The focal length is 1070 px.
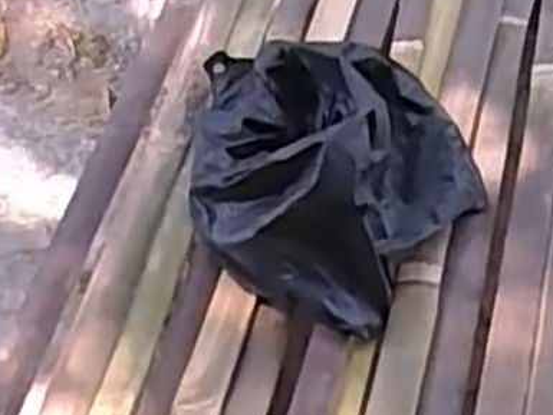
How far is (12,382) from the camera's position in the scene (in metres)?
0.655

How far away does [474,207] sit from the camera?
0.708 metres

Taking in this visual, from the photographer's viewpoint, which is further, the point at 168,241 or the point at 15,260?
the point at 15,260

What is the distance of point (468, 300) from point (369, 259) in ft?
0.268

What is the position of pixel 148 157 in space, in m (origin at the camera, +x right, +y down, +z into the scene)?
(-0.092, -0.036, 0.768)

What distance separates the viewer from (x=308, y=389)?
64.2 centimetres

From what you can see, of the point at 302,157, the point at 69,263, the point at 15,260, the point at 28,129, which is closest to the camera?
the point at 302,157

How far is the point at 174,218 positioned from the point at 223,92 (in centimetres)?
11.6

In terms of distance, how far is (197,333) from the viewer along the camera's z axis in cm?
67.5

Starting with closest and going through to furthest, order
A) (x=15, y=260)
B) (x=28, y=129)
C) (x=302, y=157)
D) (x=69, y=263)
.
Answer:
1. (x=302, y=157)
2. (x=69, y=263)
3. (x=15, y=260)
4. (x=28, y=129)

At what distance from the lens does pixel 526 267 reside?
0.684 m

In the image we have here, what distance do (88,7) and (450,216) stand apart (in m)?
0.429

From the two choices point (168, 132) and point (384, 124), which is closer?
point (384, 124)

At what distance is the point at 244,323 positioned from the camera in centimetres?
68.1

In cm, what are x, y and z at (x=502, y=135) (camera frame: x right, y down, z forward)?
(16.0, -5.1, 77.2)

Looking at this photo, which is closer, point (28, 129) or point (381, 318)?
point (381, 318)

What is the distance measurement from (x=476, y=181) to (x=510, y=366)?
0.129 m

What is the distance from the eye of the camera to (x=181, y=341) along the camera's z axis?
0.677 metres

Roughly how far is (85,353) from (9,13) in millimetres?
421

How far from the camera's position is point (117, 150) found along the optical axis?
0.769 m

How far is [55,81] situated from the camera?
3.054 feet

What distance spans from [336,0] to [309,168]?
257 mm

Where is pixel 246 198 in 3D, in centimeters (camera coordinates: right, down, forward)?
(-1.9, -0.5, 65.5)
